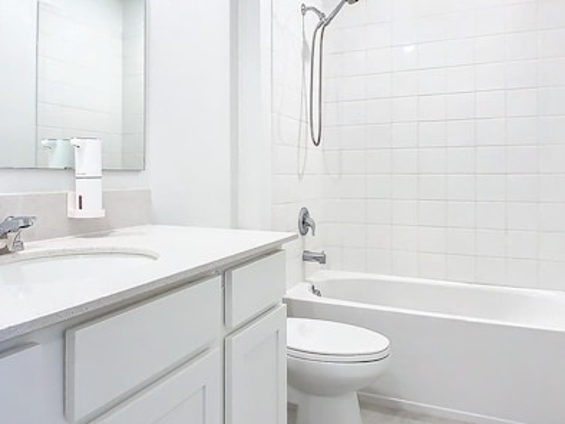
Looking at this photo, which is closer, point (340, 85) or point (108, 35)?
point (108, 35)

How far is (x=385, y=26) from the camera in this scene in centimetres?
279

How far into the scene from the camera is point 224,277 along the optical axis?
1.10 meters

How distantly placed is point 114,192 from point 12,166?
342 mm

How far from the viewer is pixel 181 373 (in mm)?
932

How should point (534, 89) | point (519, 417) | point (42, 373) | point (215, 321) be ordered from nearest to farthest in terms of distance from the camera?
point (42, 373) → point (215, 321) → point (519, 417) → point (534, 89)

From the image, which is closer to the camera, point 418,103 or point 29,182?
point 29,182

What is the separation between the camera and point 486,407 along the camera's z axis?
6.84 ft

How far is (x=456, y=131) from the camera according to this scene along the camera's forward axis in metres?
2.70

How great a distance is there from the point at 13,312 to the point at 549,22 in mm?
2771

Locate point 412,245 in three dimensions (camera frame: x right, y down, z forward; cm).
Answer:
(73, 19, 283)

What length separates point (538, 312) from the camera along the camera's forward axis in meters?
2.47

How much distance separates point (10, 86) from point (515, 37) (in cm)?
244

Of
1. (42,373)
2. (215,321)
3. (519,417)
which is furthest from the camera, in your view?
(519,417)

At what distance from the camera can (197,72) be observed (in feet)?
6.25

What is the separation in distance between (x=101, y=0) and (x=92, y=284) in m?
1.06

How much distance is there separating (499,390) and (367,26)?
2005mm

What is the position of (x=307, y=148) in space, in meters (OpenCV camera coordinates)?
(0.14, -0.37, 2.72)

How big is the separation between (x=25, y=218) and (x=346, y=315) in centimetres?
157

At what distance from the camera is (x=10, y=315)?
595 millimetres

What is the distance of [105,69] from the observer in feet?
4.77

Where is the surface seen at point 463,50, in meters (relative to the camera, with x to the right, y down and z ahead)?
(0.98, -0.89, 2.65)

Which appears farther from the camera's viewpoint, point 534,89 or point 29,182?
point 534,89
